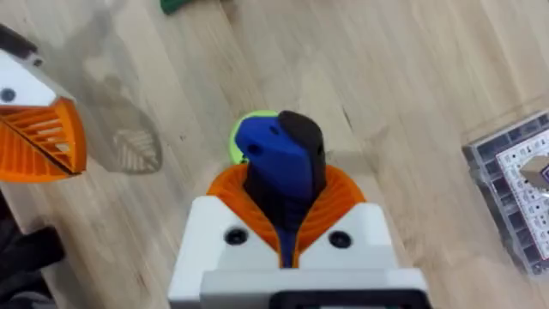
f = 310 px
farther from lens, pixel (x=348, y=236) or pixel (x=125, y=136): Pixel (x=125, y=136)
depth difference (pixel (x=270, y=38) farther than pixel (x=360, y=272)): 29.1 cm
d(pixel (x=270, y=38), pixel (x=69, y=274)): 39.6 cm
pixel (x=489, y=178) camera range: 38.3 cm
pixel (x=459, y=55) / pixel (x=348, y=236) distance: 38.4 cm
